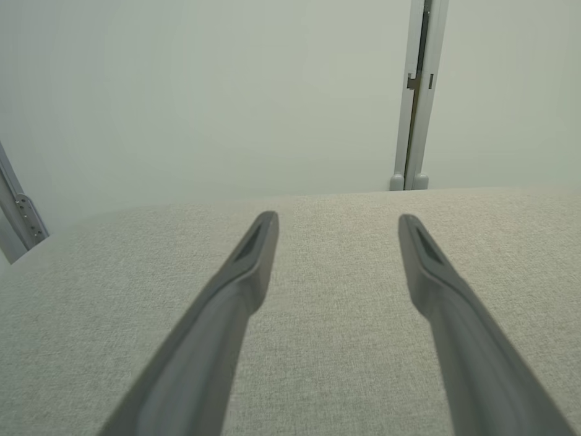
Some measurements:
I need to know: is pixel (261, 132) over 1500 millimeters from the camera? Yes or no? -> no
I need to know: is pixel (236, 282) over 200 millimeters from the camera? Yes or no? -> no
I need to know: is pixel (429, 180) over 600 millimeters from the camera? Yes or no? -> yes
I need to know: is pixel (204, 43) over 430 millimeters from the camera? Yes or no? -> yes
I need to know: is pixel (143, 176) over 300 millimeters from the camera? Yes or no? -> yes
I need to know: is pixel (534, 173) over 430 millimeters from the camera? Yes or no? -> yes
